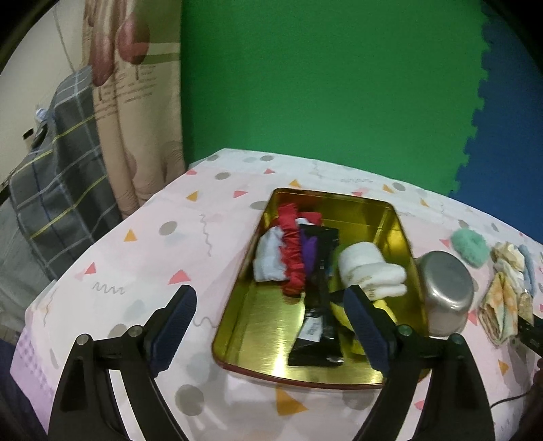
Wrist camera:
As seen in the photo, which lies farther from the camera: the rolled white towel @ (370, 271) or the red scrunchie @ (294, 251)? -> The red scrunchie is more distant.
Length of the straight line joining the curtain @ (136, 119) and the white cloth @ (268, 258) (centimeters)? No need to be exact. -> My estimate is 39 cm.
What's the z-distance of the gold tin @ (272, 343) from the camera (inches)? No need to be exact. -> It's roughly 7 in from the lens.
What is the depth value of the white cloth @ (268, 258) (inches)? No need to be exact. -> I'd estimate 9 in.
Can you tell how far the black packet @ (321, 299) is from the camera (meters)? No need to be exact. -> It's roughly 0.18 m from the lens.
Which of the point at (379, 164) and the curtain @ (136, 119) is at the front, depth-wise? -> The curtain @ (136, 119) is closer to the camera.
